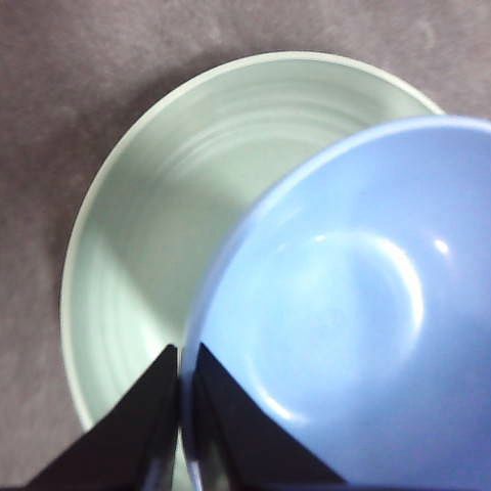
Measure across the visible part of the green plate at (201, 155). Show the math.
Physical size ≈ 15.4 cm
Edge pixels: (61, 320), (352, 60)
Size in pixels = √((352 − 61)² + (320 − 60)²) = 390 px
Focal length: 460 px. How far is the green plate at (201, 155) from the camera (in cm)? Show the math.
Distance from the camera = focal length × physical size ÷ size in pixels = 460 × 15.4 ÷ 390 = 18.2 cm
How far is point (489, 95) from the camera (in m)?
0.233
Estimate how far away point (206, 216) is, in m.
0.198
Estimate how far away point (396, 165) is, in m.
0.136
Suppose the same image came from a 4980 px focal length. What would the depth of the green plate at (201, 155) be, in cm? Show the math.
Distance from the camera = focal length × physical size ÷ size in pixels = 4980 × 15.4 ÷ 390 = 196.6 cm
